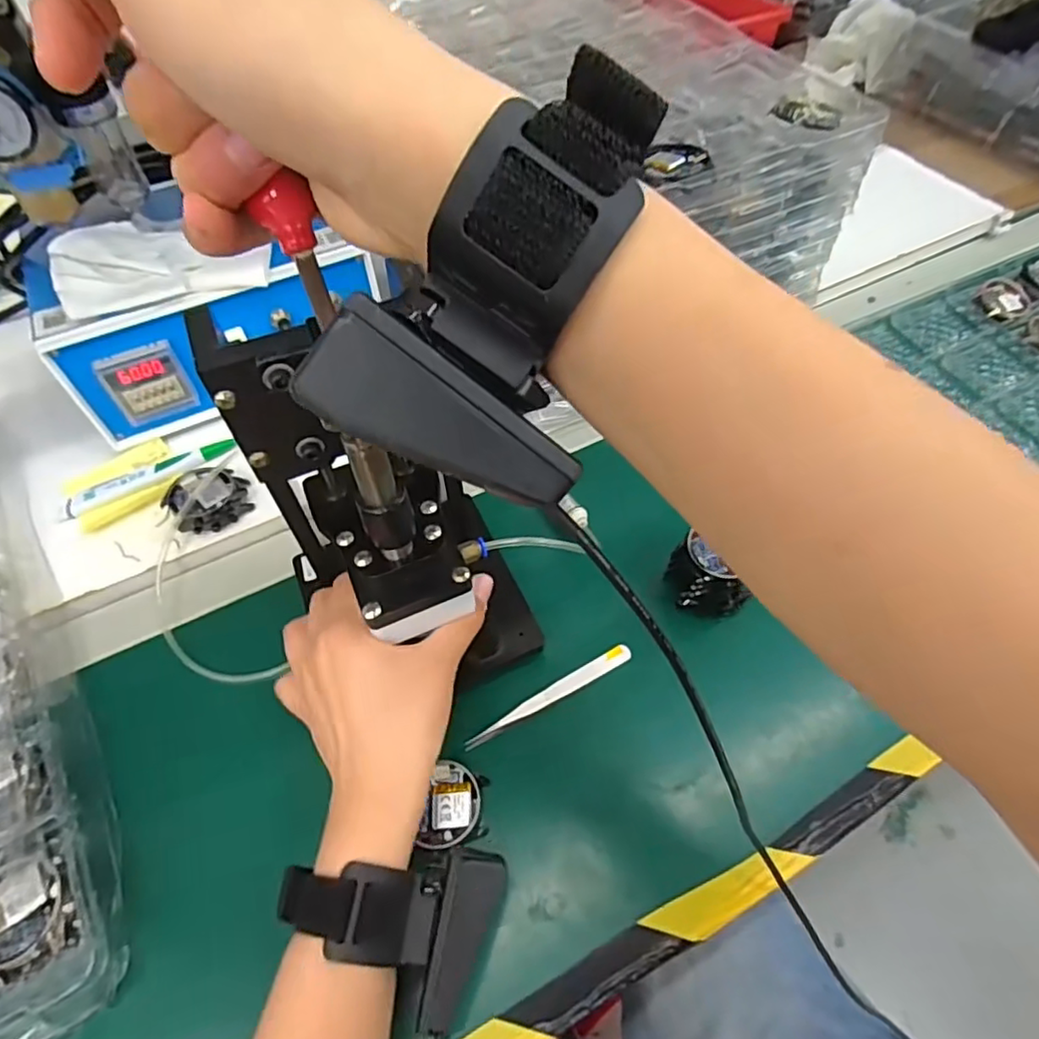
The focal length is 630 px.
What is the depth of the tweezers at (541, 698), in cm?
38.1
